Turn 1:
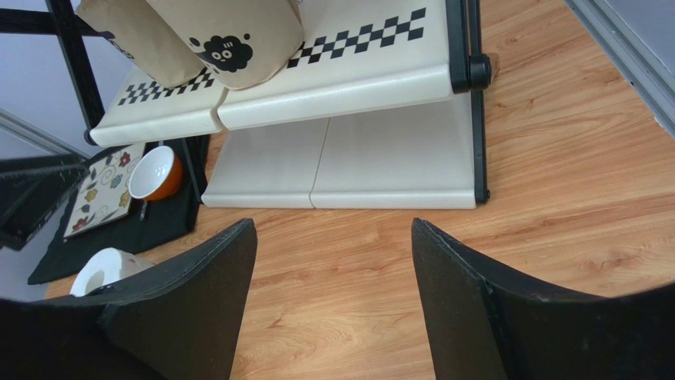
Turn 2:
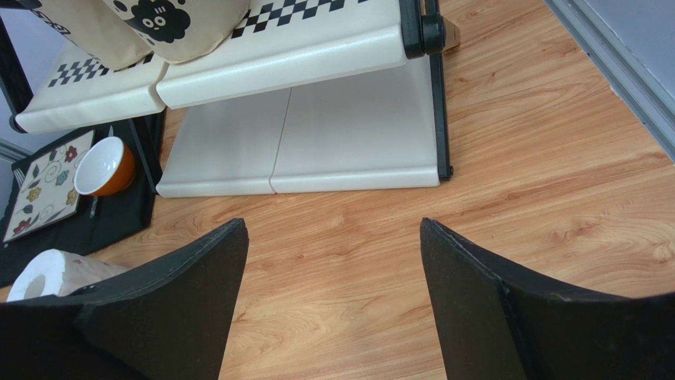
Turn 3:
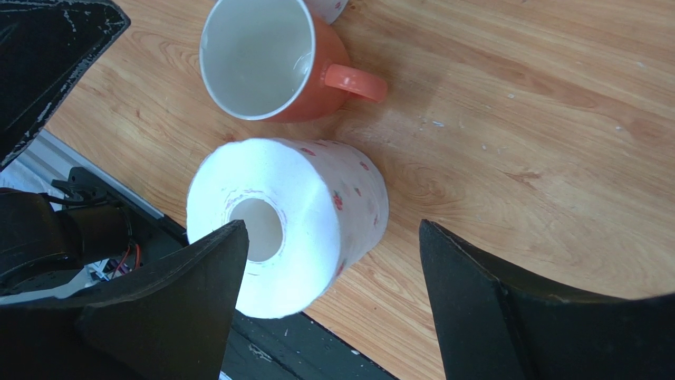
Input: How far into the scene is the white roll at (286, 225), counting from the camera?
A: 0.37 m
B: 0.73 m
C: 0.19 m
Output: C
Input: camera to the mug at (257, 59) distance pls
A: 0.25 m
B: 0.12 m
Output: A
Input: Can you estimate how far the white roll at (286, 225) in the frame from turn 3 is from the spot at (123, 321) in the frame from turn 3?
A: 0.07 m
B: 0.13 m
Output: B
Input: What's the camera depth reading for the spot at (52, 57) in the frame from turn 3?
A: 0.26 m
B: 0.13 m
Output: B
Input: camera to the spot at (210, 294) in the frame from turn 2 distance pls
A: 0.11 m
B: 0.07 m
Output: A
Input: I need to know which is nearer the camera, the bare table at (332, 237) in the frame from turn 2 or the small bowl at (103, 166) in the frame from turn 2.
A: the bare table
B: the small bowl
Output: A
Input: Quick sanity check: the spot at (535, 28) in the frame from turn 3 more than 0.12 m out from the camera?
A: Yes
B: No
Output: A
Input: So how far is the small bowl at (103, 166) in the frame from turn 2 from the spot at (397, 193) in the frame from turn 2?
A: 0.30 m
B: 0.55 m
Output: B
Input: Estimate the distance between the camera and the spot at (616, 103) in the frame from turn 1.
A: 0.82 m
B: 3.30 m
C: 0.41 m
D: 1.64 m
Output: C
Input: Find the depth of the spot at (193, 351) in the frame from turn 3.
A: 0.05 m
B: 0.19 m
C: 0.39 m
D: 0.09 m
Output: D
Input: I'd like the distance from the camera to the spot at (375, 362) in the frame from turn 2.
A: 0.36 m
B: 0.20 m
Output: A
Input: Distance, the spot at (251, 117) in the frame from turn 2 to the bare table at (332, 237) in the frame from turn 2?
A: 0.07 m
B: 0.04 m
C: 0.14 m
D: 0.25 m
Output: D
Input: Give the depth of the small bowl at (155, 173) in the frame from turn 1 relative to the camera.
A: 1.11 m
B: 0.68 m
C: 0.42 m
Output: B
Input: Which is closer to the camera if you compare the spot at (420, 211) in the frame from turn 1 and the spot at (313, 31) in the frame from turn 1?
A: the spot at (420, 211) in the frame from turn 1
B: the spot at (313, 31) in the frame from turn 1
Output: B
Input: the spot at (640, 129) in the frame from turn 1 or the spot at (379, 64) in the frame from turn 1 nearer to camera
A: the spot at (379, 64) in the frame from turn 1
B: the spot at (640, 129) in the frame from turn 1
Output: A
